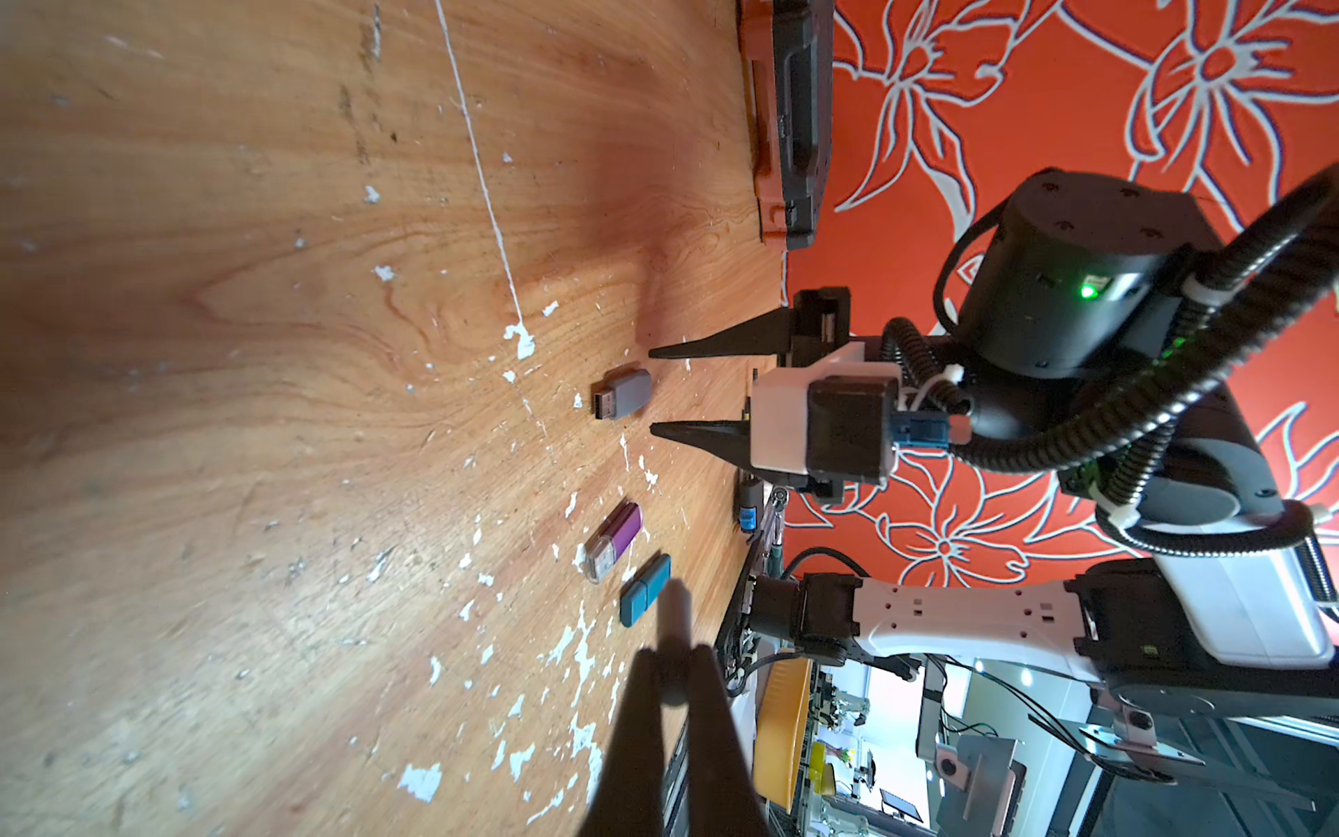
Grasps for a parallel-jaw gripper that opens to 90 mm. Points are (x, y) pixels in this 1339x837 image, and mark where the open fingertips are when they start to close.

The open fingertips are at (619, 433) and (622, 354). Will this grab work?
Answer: Yes

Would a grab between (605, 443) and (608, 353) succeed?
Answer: Yes

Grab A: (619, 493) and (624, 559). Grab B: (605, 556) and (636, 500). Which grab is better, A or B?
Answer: A

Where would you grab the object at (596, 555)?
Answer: [[609, 506], [614, 569]]

